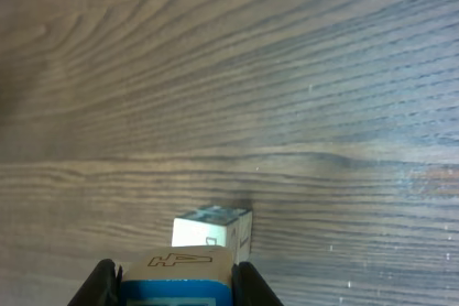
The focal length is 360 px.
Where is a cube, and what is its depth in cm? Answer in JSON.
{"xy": [175, 294], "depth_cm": 8.0}
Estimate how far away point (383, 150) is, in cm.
20.6
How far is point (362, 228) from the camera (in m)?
0.21
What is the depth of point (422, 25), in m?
0.20
